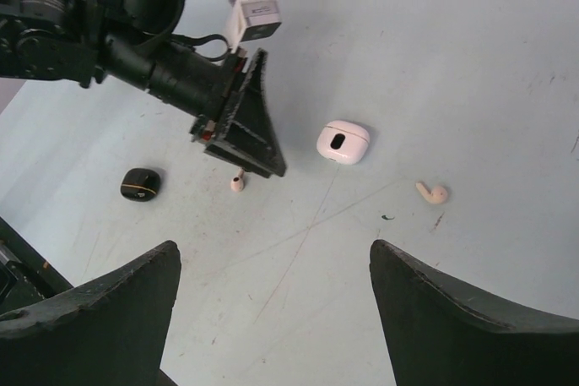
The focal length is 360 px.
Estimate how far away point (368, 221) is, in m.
0.364
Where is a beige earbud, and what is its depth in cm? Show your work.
Position in the image: (436, 196)
Endpoints: (420, 191), (447, 196)
Span in the image = sqrt((447 - 420)^2 + (196 - 191)^2) = 27 px
Physical span: about 2.5 cm
Distance = focal length * physical span / span in the image = 360 * 2.5 / 27 = 33.3 cm
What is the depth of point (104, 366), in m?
0.085
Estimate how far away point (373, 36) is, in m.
0.449
